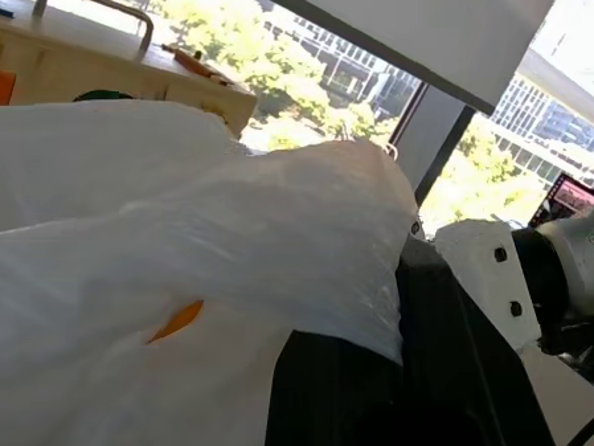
- the spot at pixel <486, 229> camera distance (centimeters): 24.2
- the spot at pixel <191, 240> camera distance (centimeters): 7.8
- the spot at pixel <303, 277> camera distance (centimeters): 6.9
- the spot at pixel <418, 266> camera distance (centimeters): 7.0
- the spot at pixel <271, 223> camera distance (centimeters): 7.5
- the spot at pixel <360, 286> camera distance (centimeters): 6.9
- range to the spot at pixel <328, 281> (centimeters): 6.9
